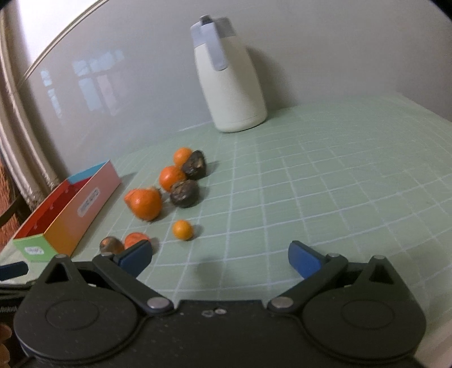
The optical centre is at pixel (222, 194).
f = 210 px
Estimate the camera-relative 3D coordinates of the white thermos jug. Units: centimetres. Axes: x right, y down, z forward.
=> (3.7, -19.9, 40.6)
